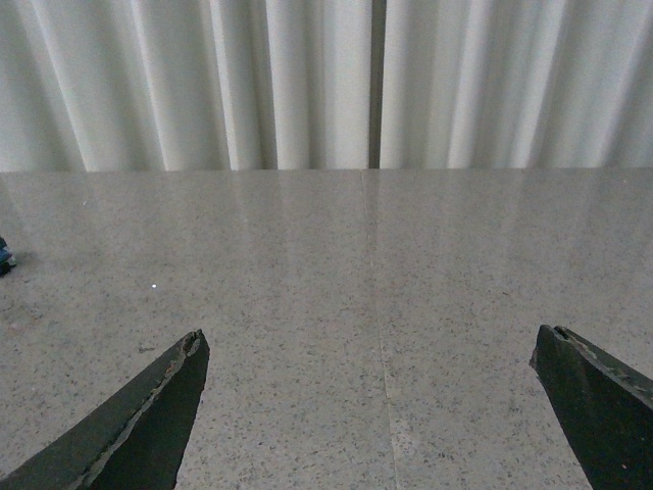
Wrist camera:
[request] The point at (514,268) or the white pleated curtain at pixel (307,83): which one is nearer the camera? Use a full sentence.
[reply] Between the point at (514,268) and the white pleated curtain at pixel (307,83), the one that comes first in depth is the point at (514,268).
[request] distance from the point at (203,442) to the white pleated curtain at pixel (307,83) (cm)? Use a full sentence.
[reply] Measured point to point, the point at (203,442) and the white pleated curtain at pixel (307,83) are 56.2 centimeters apart.
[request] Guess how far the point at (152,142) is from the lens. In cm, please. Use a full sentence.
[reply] The depth of the point at (152,142) is 72.3 centimeters.
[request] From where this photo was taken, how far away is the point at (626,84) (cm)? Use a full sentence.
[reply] The point at (626,84) is at a depth of 63.1 centimeters.
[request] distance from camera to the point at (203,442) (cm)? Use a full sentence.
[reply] The depth of the point at (203,442) is 25.3 centimeters.
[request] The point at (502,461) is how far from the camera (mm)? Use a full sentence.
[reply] Seen from the camera, the point at (502,461) lies at a depth of 240 millimeters.
